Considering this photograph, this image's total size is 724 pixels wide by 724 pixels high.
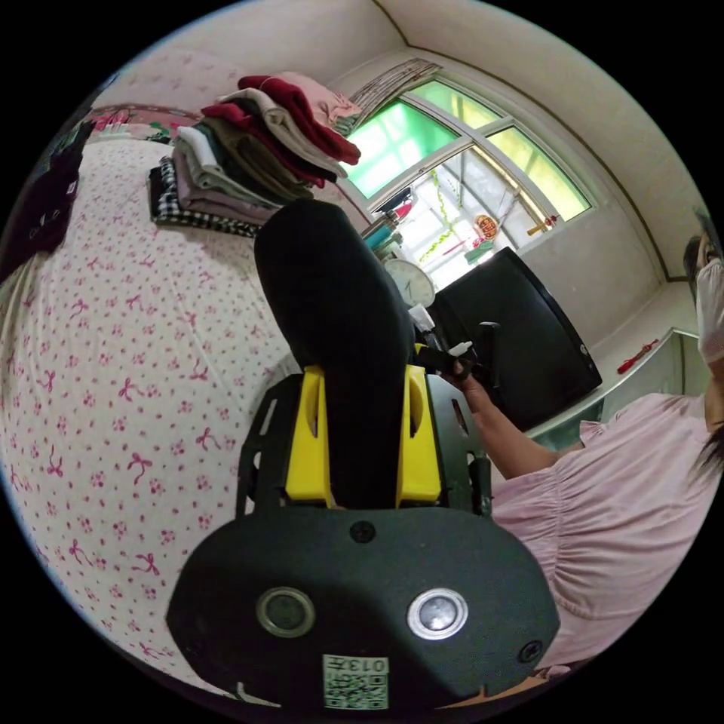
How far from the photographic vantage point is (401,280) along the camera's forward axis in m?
1.394

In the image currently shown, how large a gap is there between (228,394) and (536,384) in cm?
149.4

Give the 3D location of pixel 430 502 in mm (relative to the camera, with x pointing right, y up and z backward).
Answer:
(21, -45, -60)

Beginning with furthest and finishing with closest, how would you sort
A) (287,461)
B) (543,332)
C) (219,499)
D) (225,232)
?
(543,332), (225,232), (219,499), (287,461)

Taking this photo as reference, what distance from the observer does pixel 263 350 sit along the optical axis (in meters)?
0.455

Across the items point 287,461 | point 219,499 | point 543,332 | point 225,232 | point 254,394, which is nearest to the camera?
point 287,461

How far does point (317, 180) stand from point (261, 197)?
22.4 centimetres

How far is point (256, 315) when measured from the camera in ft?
1.592

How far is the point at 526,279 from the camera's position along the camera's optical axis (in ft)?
3.433

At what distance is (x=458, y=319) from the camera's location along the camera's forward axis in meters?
1.366

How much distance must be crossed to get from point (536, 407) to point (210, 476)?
5.031 feet

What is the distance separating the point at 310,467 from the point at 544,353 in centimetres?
147.8

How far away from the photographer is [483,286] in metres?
1.217

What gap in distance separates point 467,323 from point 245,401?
4.545 ft

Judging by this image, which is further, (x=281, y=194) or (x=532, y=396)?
(x=532, y=396)

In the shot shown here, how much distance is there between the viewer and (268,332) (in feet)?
1.615

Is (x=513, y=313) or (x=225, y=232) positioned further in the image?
(x=513, y=313)

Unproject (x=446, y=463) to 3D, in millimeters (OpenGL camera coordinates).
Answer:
(29, -34, -69)

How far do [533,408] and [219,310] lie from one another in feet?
5.175

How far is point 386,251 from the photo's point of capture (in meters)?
1.491

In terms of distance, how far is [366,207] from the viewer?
1630 millimetres

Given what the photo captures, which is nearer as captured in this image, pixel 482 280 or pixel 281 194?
pixel 281 194

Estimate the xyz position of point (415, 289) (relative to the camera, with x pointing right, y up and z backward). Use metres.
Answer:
(0.351, 0.552, -1.405)
